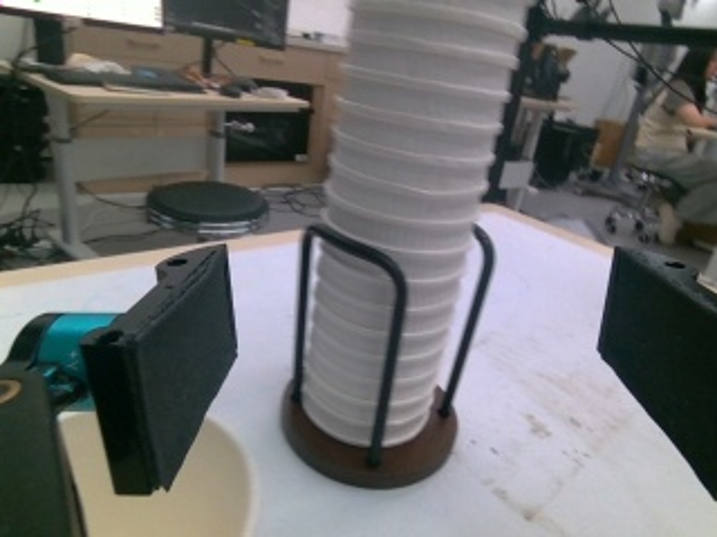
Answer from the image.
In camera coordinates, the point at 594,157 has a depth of 506 centimetres.
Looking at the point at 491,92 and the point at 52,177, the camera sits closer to the point at 491,92.
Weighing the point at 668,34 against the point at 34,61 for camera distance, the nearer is the point at 668,34.
